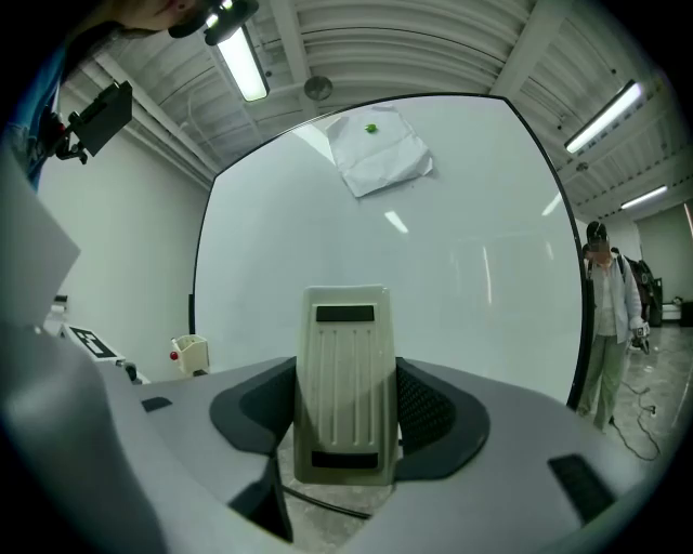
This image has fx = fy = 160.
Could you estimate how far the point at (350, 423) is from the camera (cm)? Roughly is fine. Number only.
8
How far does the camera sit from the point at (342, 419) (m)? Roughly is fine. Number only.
0.08
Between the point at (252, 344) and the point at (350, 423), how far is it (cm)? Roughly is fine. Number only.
41
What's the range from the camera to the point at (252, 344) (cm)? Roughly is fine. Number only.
38
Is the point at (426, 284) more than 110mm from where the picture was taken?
yes
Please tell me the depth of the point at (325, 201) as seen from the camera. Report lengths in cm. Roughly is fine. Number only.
35
